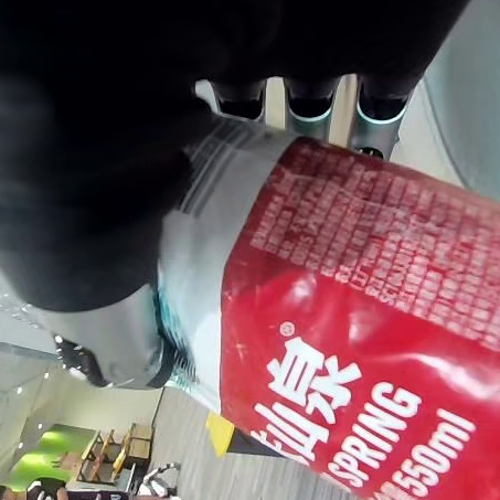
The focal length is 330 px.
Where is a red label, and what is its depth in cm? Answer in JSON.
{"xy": [413, 323], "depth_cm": 6.7}
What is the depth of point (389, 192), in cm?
7.7
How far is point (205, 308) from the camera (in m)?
0.077
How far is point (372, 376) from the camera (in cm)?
6.8
